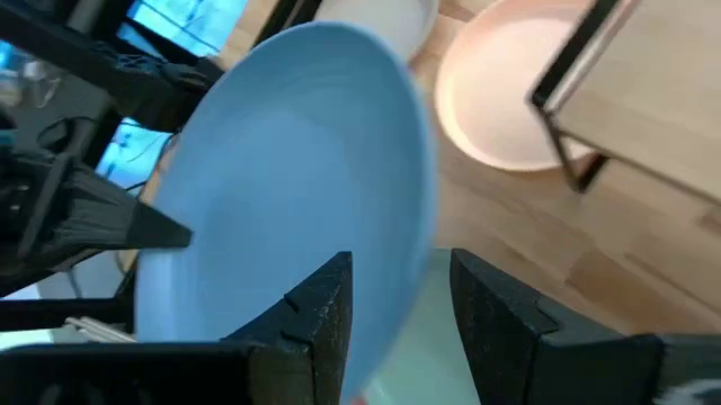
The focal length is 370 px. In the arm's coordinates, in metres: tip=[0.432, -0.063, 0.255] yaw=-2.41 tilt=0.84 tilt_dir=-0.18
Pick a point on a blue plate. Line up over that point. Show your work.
Blue plate: at (299, 181)
Going straight down, the gripper lands at: (413, 266)
Offset right in the image ~ -0.081 m
Offset up in the image ~ 0.051 m
Image right, in the arm's axes = (cos(yaw), sin(yaw)) = (cos(-2.41), sin(-2.41)) = (-0.744, -0.668)
Image up, in the arm's axes = (-sin(yaw), cos(yaw)) = (0.668, -0.744)
Move = offset right * image right + offset up * image up = -0.081 * (-0.744, -0.668) + 0.051 * (0.668, -0.744) = (0.094, 0.016) m
New position = tip + move = (0.432, -0.063) + (0.094, 0.016) = (0.526, -0.047) m
Length of the move = sqrt(0.094**2 + 0.016**2) = 0.095 m
Lined up before the move (within 0.02 m)? 0.095 >= 0.02, so no
